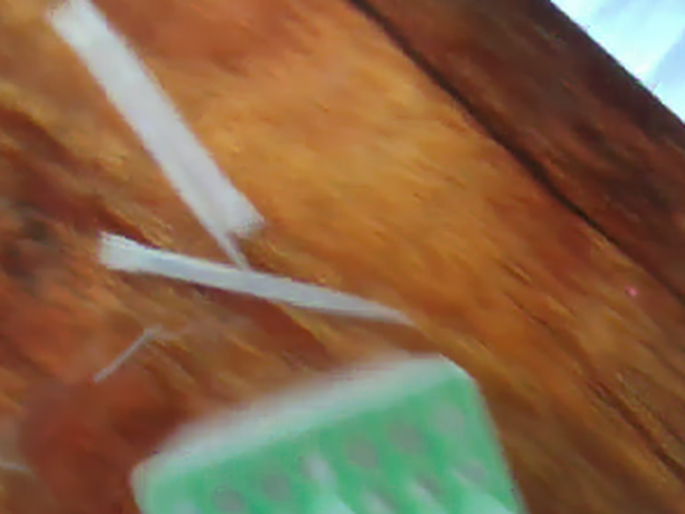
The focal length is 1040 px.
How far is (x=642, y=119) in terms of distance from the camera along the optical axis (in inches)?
14.46

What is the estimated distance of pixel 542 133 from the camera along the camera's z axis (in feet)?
1.18

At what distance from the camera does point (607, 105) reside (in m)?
0.36

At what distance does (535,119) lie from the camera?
36.0cm

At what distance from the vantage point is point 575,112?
36.3 cm
